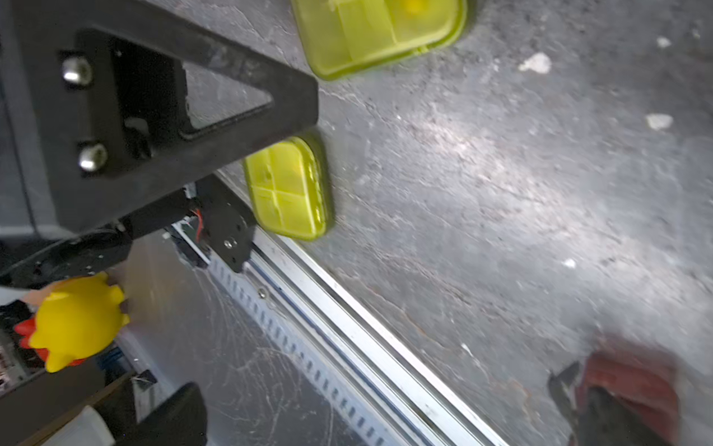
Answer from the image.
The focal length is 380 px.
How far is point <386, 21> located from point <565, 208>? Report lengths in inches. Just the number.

5

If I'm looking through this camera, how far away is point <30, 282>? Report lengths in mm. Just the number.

295

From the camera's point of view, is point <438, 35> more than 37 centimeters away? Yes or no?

no

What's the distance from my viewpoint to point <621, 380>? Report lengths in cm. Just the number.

18

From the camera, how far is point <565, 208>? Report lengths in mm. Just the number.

171

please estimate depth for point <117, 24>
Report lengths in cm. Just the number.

10

